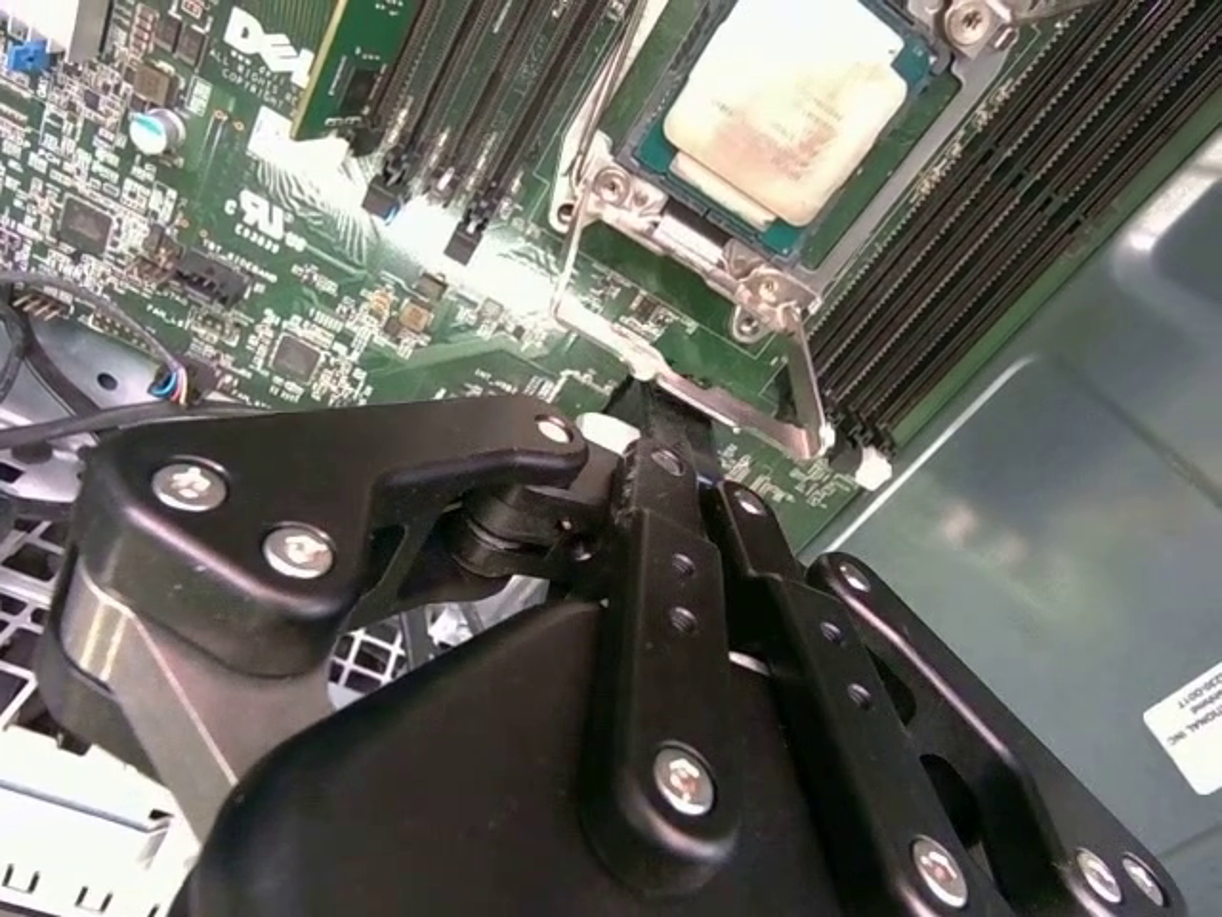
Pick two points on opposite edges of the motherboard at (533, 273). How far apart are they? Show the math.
Real span ≈ 26.5 cm
Endpoints: (42, 273), (1066, 273)
Apparent span = 1066 − 42 = 1024 px
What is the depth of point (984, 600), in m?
0.177
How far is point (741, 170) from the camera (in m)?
0.173
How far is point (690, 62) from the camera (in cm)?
16.5
